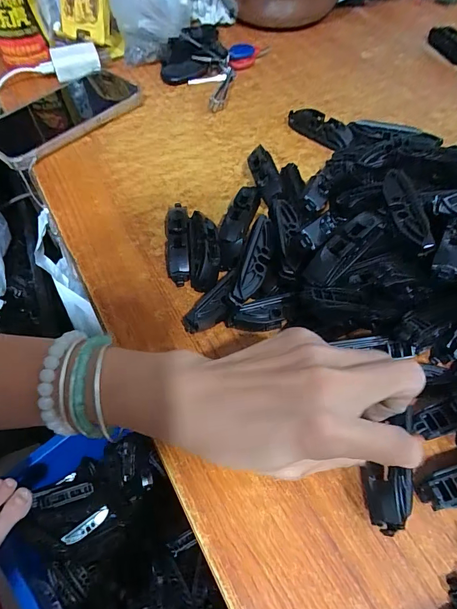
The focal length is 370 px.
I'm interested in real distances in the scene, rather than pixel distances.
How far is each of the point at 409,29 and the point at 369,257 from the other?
0.468m

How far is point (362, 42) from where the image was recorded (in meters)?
0.535

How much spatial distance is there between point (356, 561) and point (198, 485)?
3.69 inches

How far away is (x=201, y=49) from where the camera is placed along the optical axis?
493mm

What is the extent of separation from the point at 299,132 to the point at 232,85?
0.112 meters

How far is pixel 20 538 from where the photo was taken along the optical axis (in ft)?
1.513

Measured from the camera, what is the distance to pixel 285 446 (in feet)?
0.494

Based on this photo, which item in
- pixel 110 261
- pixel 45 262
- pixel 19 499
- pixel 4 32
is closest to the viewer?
pixel 110 261

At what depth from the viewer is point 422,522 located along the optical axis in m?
0.191

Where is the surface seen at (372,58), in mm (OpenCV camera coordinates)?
(178, -299, 516)

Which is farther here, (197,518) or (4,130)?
(4,130)

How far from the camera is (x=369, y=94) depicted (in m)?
0.464

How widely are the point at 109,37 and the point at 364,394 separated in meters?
0.579

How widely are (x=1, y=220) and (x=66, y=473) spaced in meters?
0.512

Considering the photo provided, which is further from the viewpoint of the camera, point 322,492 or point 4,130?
point 4,130

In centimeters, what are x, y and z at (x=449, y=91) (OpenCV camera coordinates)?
(24.5, -23.0, 45.8)

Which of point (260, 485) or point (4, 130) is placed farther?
point (4, 130)

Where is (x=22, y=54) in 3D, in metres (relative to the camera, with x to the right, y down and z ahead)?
(-0.244, -0.288, 0.477)

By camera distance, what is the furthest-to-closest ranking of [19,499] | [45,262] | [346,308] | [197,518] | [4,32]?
[45,262]
[4,32]
[19,499]
[346,308]
[197,518]

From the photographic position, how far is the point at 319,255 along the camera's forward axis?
0.246 meters

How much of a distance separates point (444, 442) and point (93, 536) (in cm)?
48.9

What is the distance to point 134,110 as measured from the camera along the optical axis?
442mm

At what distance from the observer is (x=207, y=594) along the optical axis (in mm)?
438
